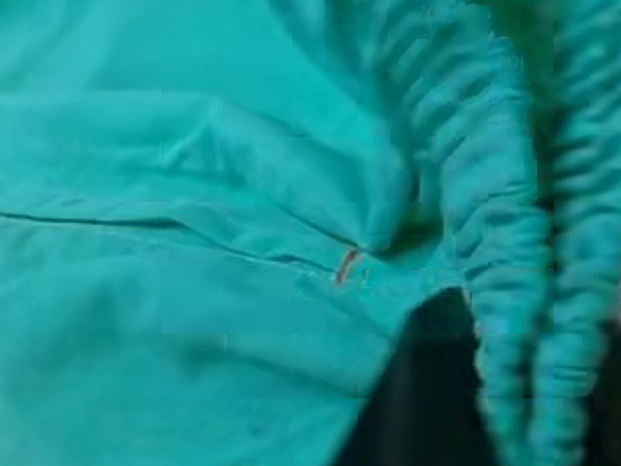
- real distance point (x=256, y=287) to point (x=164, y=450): 1.1 inches.
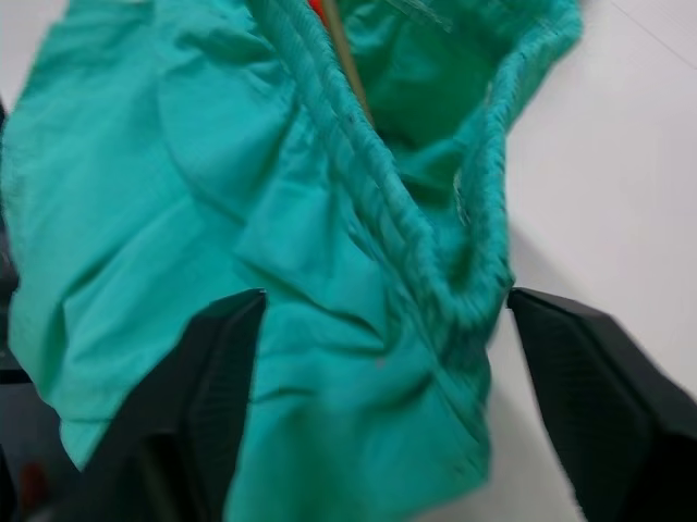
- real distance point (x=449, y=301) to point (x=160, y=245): 4.5 inches.
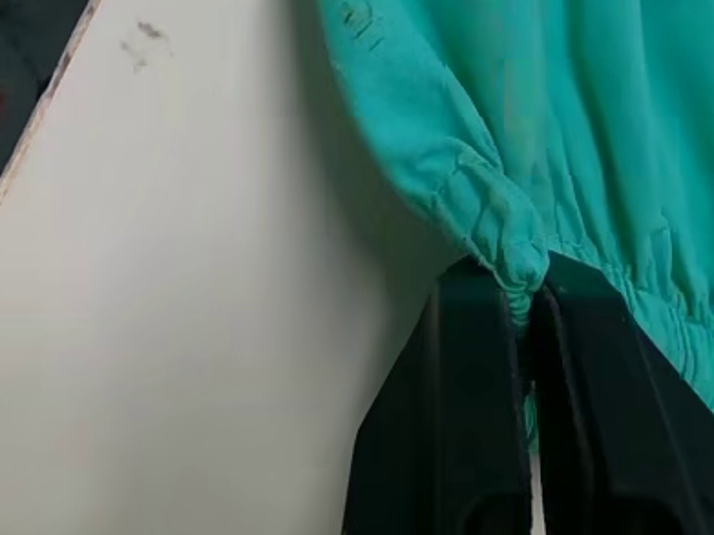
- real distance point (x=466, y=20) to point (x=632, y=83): 1.1 inches.
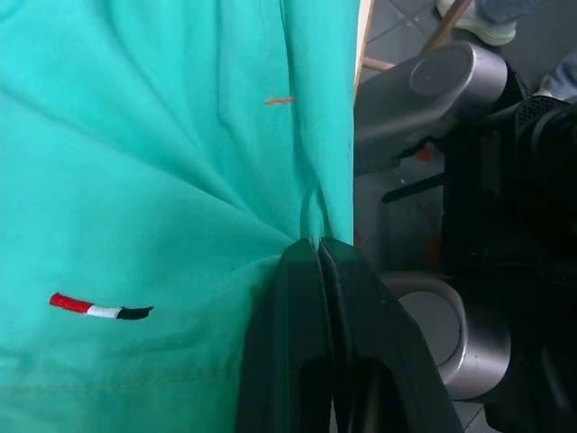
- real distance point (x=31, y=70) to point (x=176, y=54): 1.6 inches.
